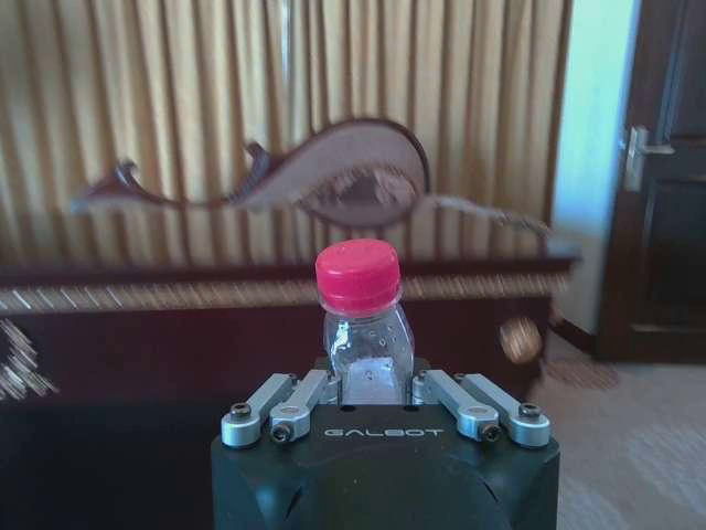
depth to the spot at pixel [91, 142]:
8 feet
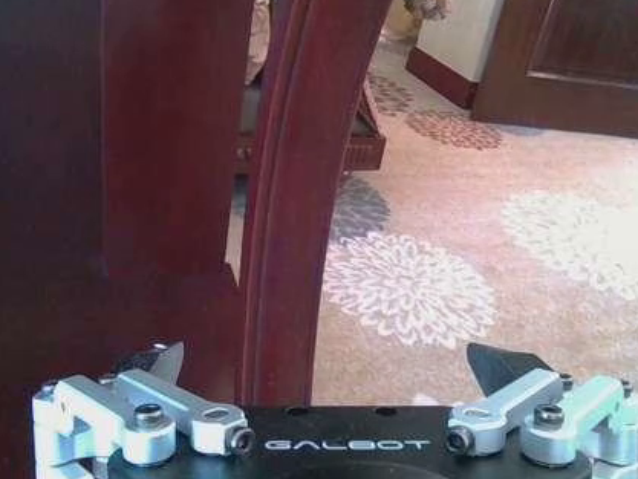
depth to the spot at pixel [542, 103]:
6 feet
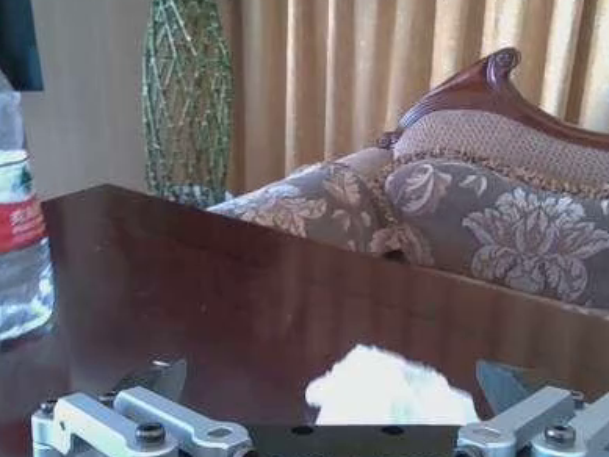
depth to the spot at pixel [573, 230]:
4 feet
